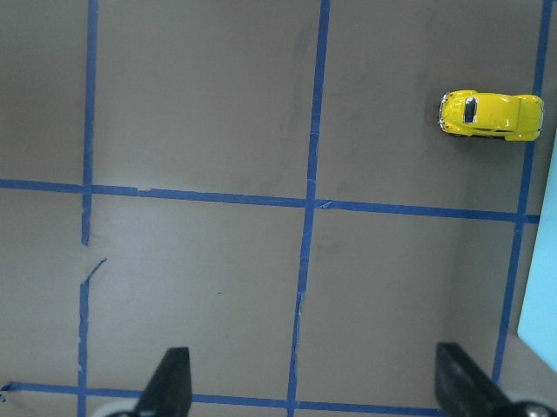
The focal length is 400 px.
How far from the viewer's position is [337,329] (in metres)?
0.47

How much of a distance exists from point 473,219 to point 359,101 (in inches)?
7.32

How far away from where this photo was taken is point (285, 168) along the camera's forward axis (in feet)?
1.46

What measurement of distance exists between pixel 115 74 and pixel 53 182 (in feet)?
0.45

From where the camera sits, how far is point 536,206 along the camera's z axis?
0.45m

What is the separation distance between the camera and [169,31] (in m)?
0.43

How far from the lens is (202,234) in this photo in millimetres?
453

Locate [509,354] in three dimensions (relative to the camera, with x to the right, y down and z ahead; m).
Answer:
(0.267, 0.176, 0.475)

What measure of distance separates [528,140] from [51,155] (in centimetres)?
51.6

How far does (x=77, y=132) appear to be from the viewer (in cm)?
43.7

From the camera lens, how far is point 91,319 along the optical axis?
1.520 ft

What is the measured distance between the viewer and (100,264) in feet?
1.49

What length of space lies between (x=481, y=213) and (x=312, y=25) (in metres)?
0.28

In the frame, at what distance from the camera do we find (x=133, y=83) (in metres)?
0.43

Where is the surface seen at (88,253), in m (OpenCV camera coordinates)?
(-0.221, 0.054, 0.454)

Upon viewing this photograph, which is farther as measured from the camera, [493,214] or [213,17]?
[493,214]

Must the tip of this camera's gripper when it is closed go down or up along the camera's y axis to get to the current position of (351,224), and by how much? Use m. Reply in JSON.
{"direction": "up", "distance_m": 0.039}

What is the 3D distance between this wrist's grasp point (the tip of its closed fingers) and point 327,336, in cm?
32.6

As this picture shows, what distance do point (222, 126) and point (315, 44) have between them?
13.2 cm

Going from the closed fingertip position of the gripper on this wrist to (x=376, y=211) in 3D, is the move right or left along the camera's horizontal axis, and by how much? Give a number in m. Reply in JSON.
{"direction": "right", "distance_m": 0.093}

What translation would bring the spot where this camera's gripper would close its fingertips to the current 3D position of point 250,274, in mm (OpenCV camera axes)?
(-49, 18, 299)

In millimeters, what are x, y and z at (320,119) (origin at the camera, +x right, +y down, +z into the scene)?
(40, -94, 439)

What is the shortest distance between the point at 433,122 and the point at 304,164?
15.0cm

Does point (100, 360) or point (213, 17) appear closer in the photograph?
point (213, 17)
